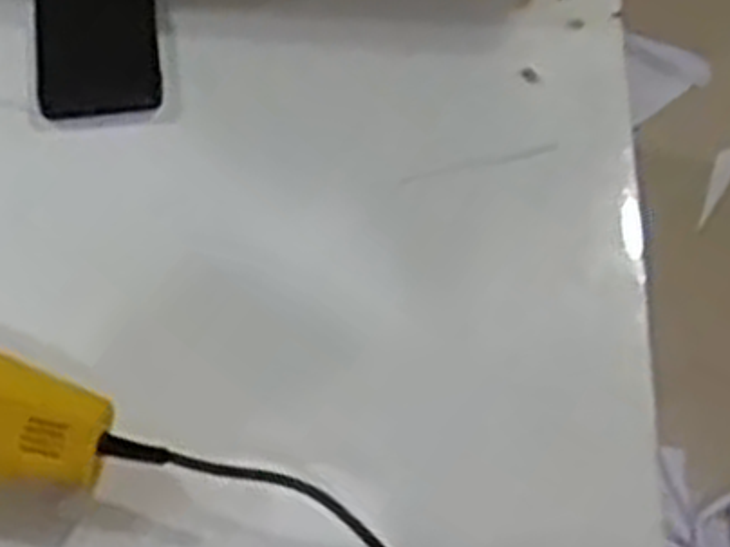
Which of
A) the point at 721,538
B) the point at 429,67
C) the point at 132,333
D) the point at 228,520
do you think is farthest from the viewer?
the point at 721,538

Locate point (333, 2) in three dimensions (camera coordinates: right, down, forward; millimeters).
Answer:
(-20, -174, 919)

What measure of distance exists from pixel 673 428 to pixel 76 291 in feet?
5.548

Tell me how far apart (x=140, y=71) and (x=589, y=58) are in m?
0.287

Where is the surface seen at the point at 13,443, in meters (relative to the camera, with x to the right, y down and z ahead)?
(-0.173, 0.084, 0.704)

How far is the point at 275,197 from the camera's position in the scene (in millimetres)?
870

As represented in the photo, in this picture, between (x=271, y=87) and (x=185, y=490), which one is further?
(x=271, y=87)

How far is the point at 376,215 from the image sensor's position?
877 mm

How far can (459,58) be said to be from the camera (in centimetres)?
92.0

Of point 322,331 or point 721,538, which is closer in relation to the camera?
point 322,331

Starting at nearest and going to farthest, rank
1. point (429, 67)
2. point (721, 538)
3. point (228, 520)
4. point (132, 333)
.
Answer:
point (228, 520), point (132, 333), point (429, 67), point (721, 538)

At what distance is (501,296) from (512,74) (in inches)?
6.35

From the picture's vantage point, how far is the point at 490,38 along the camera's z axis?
920 mm

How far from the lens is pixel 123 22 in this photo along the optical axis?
926 mm

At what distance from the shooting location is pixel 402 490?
78.6 cm

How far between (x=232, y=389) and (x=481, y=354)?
145 millimetres

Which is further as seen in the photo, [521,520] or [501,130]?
[501,130]

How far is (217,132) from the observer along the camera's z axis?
34.83 inches

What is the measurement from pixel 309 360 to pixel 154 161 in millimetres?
154

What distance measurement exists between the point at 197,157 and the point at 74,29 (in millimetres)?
126

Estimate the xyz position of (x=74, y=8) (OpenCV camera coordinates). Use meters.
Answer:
(-0.187, -0.171, 0.916)

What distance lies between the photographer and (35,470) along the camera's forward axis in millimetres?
707

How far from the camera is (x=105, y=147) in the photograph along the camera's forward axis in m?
0.875
